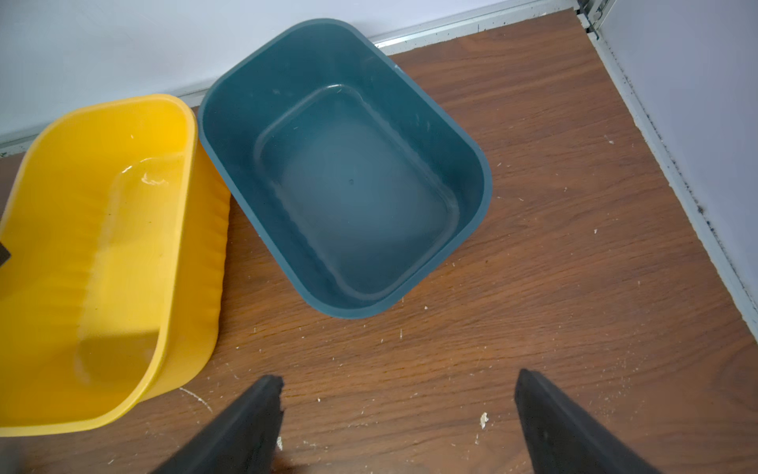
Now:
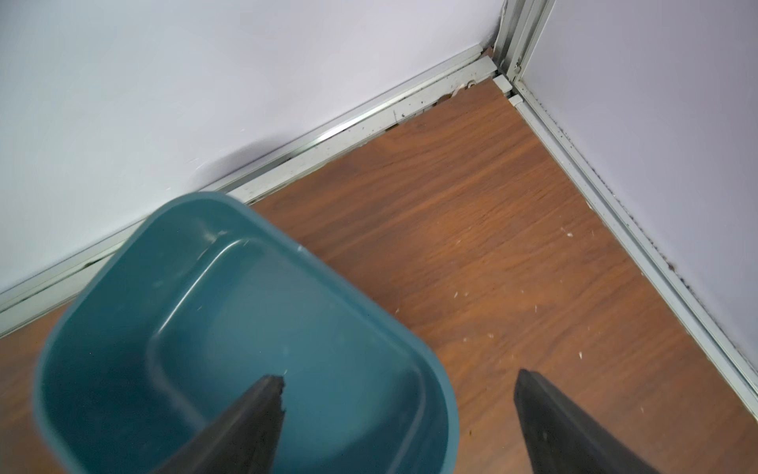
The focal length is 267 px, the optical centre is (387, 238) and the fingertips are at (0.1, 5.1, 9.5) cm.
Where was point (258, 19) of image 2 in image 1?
out of view
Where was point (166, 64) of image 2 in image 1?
out of view
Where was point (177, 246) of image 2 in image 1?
[298, 65]
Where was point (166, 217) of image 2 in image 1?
[302, 31]
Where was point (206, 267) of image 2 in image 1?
[307, 97]
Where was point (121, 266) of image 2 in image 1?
[261, 59]
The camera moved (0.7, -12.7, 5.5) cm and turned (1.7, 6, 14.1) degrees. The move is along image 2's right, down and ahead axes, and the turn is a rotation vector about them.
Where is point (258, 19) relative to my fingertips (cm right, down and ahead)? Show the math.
Same point in image 1: out of view, so can't triangulate
Depth by eye ≈ 17.6 cm
Right of the camera ≈ -8.6 cm
Down from the camera ≈ -13.5 cm
From the fingertips = (right, down, depth) - fingertips = (-8.6, -13.5, 17.6) - (0.1, 5.1, 9.5) = (-8.7, -18.6, 8.1) cm
Is that point where the fingertips would close? no
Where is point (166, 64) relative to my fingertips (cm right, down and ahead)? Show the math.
Same point in image 1: out of view, so can't triangulate
Depth by eye ≈ 17.0 cm
Right of the camera ≈ -14.2 cm
Down from the camera ≈ -10.3 cm
From the fingertips = (right, down, depth) - fingertips = (-14.2, -10.3, 17.0) - (0.1, 5.1, 9.5) = (-14.3, -15.4, 7.5) cm
Is that point where the fingertips would close? no
